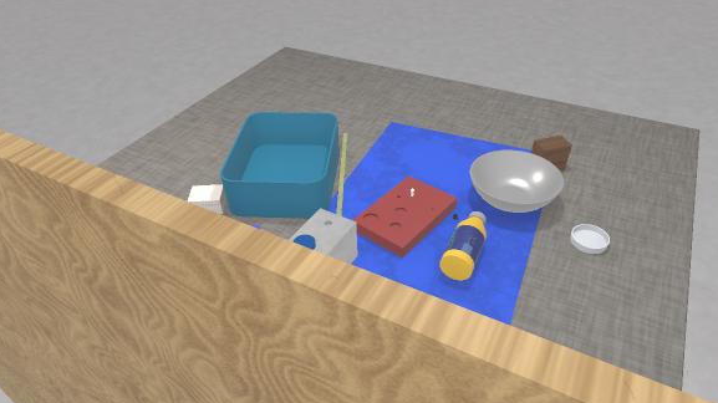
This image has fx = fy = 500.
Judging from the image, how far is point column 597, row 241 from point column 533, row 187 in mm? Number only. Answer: 164
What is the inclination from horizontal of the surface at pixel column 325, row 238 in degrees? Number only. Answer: 0
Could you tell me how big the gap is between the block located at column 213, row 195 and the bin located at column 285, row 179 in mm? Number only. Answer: 8
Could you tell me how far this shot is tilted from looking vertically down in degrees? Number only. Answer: 51
